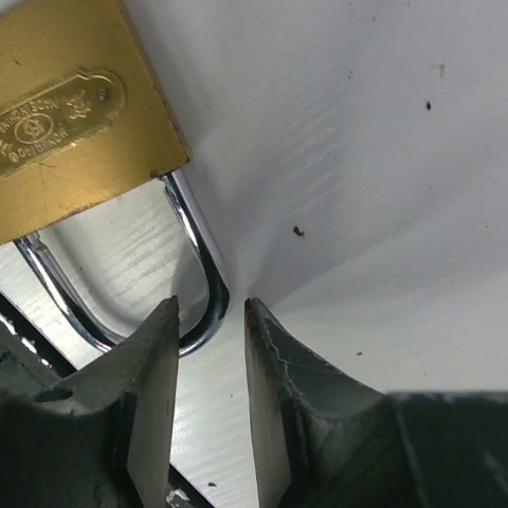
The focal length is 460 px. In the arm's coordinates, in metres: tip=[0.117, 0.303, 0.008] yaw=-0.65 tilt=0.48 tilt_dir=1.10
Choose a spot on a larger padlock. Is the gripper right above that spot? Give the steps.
Larger padlock: pixel (32, 105)
Where the gripper would land: (211, 305)
Gap right in the image ~ -0.043 m
Gap up in the image ~ 0.064 m
Image right, in the arm's axes = (cos(yaw), sin(yaw)) = (cos(-0.65), sin(-0.65)) = (0.796, -0.605)
Image up, in the arm's axes = (-sin(yaw), cos(yaw)) = (0.605, 0.796)
Move = gap right * image right + gap up * image up = -0.043 * (0.796, -0.605) + 0.064 * (0.605, 0.796) = (0.004, 0.077) m
Goal = tip + move = (0.117, 0.303) + (0.004, 0.077) = (0.121, 0.380) m
Distance to move = sqrt(0.004**2 + 0.077**2) = 0.077 m
Lined up (within 0.02 m)? 0.077 >= 0.02, so no
